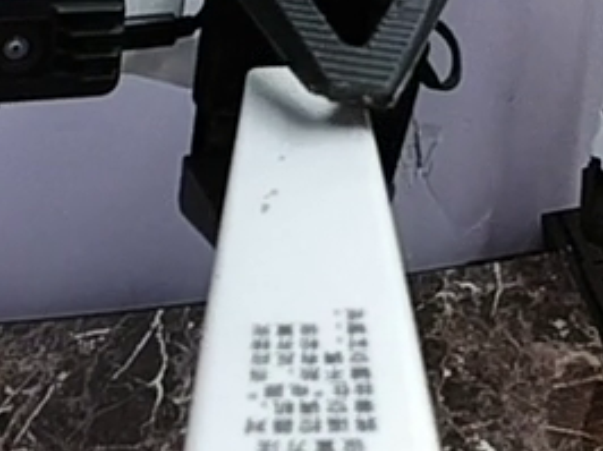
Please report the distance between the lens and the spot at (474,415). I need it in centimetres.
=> 56.4 centimetres
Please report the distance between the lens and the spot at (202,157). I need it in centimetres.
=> 24.6 centimetres
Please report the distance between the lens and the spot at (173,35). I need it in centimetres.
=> 24.4 centimetres
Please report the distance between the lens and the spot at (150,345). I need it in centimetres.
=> 74.2 centimetres
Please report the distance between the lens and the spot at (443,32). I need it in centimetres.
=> 72.3 centimetres
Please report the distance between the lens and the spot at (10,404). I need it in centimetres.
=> 68.4 centimetres
